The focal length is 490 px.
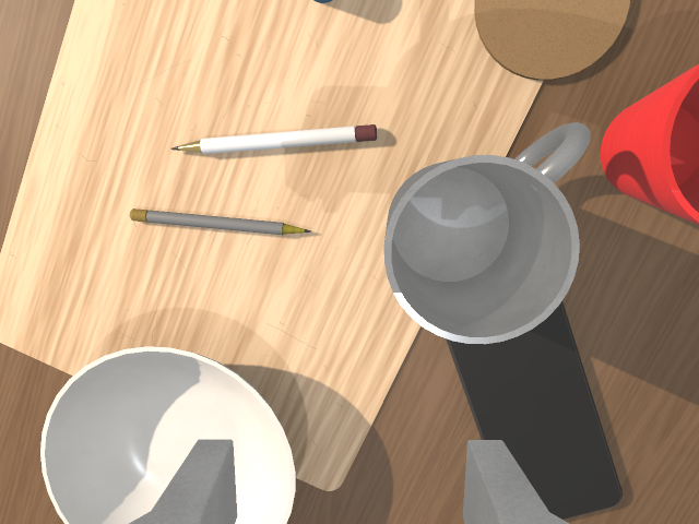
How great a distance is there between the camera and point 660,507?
1.096 feet

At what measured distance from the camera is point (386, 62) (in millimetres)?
297

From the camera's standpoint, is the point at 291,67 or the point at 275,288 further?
the point at 275,288

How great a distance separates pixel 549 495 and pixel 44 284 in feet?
1.24

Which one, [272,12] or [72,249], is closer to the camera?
[272,12]

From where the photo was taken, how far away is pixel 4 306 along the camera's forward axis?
0.35m

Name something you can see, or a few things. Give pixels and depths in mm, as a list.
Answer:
- phone [542, 414]: 321 mm
- bowl [151, 432]: 352 mm
- pen [214, 222]: 316 mm
- mug [486, 240]: 307 mm
- coaster [548, 34]: 283 mm

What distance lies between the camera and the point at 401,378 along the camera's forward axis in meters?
0.33

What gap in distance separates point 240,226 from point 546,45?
21.4 centimetres

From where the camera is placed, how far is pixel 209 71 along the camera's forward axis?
0.31 meters

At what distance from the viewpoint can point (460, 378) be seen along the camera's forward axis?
32.3 centimetres

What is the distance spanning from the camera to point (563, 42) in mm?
283

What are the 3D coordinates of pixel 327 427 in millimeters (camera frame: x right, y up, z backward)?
(-16, -116, -343)

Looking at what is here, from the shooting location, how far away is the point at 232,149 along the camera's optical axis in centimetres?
30.6

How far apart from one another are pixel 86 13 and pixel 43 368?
246 mm

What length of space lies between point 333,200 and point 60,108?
0.620 feet

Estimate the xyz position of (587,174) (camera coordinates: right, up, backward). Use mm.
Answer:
(146, 54, -300)
